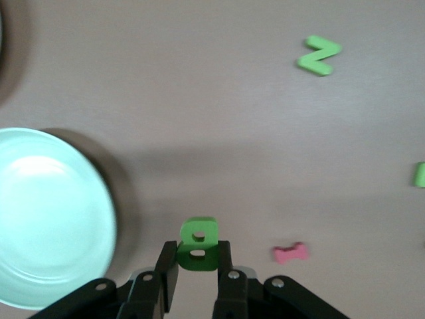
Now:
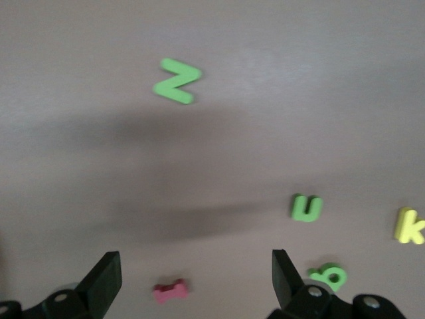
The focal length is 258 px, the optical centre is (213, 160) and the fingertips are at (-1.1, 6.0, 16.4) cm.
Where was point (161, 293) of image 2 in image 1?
[282, 254]
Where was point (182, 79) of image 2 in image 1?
[325, 53]
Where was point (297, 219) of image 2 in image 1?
[421, 186]
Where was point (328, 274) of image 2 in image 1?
out of view
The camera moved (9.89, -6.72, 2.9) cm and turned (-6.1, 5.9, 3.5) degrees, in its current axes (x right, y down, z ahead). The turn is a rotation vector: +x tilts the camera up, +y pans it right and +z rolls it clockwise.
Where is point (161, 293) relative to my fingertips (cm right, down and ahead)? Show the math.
Same point in image 1: (282, 254)
Lens distortion: small
With the camera's turn undone = (282, 254) rotated by (6.1, -5.9, -3.5) degrees = (257, 219)
Disparity in x = 257 - 161 = 96 px
Pixels from centre = 257 - 213 = 44 px
Depth = (focal length * move right - pixels from centre * move ahead) / disparity = (258 * 9.89 - 44 * 2.9) / 96 = (2551.62 - 127.6) / 96 = 2424.02 / 96 = 25.3 cm
Right of the camera: about -5.2 cm
Down from the camera: about 13.2 cm
Offset = (right, down, depth) - fingertips = (-5.2, 13.2, 25.3) - (-1.1, 6.0, 16.4) = (-4.1, 7.2, 8.9) cm
Between the fingers? no
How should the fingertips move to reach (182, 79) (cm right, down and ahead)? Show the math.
Same point in image 1: (325, 53)
Lens distortion: small
With the camera's turn undone = (325, 53) rotated by (6.1, -5.9, -3.5) degrees = (292, 18)
Disparity in x = 292 - 182 = 110 px
Pixels from centre = 292 - 213 = 79 px
Depth = (focal length * move right - pixels from centre * move ahead) / disparity = (258 * 9.89 - 79 * 2.9) / 110 = (2551.62 - 229.1) / 110 = 2322.52 / 110 = 21.1 cm
Right of the camera = (x - centre x) * depth / focal length = (182 - 213) * 21.1 / 258 = -2.5 cm
Down from the camera = (y - centre y) * depth / focal length = (79 - 160) * 21.1 / 258 = -6.6 cm
Offset = (right, down, depth) - fingertips = (-2.5, -6.6, 21.1) - (-1.1, 6.0, 16.4) = (-1.4, -12.6, 4.7) cm
Between the fingers? no
